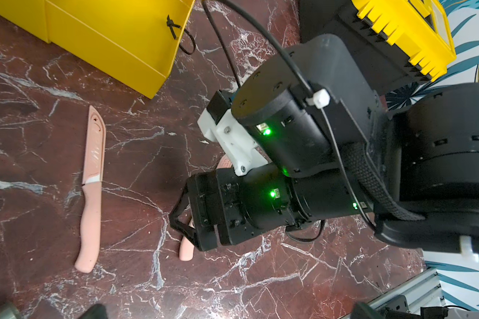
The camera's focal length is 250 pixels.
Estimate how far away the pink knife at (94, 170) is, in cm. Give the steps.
True size ~ 16.3 cm
Edges: (85, 272), (99, 115)
Size in pixels = sqrt((99 - 85)**2 + (272 - 115)**2) = 158 px
Distance = focal length * true size / size in pixels = 250 * 16.3 / 158 = 25.8 cm
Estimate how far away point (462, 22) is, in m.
0.64
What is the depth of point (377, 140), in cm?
14.9
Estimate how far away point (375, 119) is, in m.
0.15
